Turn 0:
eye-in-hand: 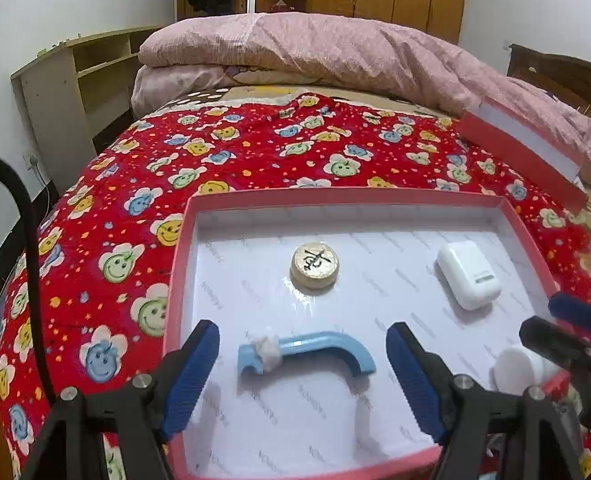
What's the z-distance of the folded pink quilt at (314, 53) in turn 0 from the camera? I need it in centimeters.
56.7 centimeters.
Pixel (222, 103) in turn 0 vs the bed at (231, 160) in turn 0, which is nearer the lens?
The bed at (231, 160) in turn 0.
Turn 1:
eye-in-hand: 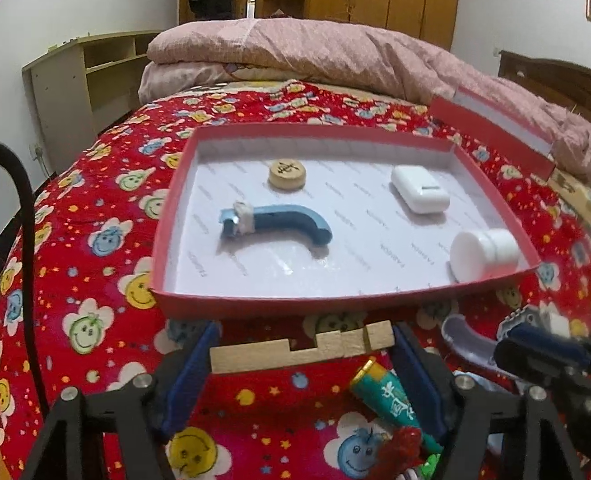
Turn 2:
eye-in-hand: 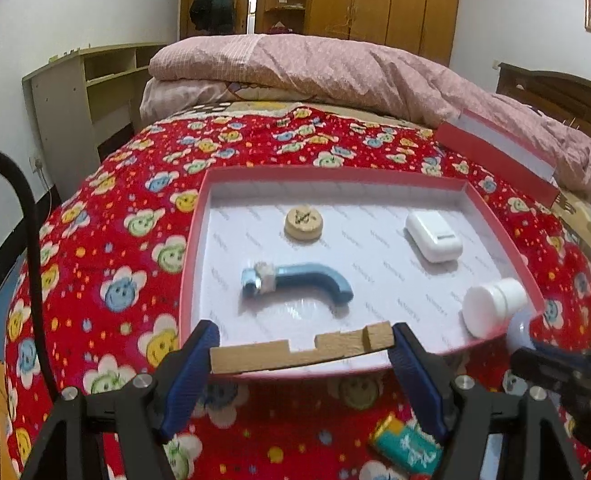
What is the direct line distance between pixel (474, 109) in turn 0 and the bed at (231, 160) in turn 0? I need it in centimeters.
54.3 centimeters.
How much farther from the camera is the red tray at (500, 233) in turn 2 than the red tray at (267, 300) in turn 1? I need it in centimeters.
9.8 centimeters.
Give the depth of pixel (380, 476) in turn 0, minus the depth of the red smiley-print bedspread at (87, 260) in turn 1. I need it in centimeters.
-7.9 centimeters.
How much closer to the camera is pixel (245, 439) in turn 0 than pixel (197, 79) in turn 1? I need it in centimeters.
53.1 centimeters.
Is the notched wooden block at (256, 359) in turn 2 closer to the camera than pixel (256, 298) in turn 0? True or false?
True.
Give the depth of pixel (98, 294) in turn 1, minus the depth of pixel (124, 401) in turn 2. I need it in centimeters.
9.1 centimeters.
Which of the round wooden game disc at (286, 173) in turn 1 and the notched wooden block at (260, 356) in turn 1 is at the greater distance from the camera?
The round wooden game disc.
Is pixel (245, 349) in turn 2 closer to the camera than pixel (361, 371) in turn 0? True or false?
True.
